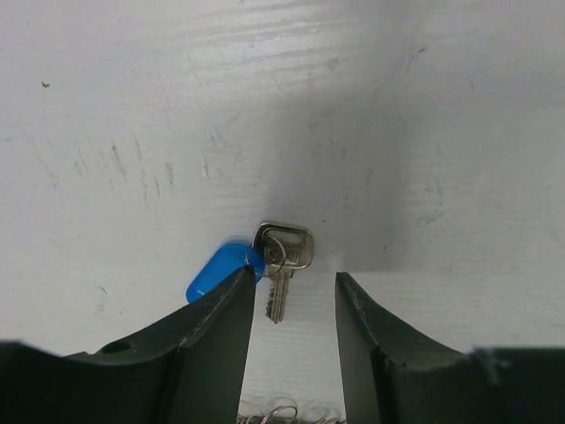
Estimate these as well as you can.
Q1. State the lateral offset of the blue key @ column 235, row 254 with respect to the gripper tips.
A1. left: 2.4cm

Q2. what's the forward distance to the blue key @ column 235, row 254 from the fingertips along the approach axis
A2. 1.2cm

